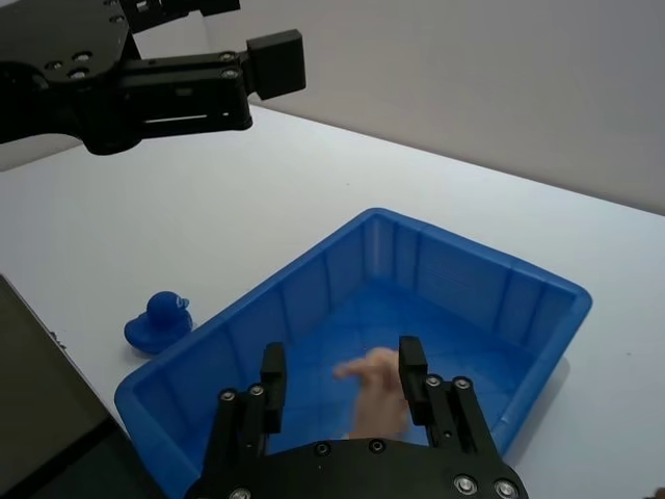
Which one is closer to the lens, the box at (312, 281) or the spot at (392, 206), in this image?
The box at (312, 281)
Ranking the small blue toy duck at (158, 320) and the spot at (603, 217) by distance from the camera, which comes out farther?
The spot at (603, 217)
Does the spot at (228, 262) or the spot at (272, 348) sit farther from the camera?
The spot at (228, 262)
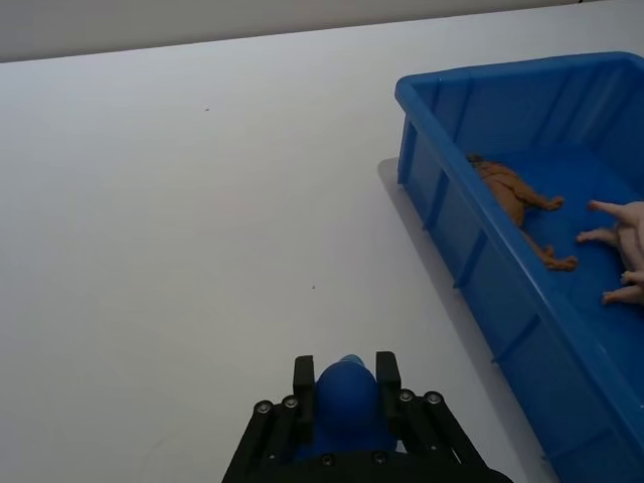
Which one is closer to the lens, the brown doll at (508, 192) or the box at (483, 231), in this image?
The box
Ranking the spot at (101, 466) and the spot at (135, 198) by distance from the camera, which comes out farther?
The spot at (135, 198)
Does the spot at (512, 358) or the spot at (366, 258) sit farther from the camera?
The spot at (366, 258)
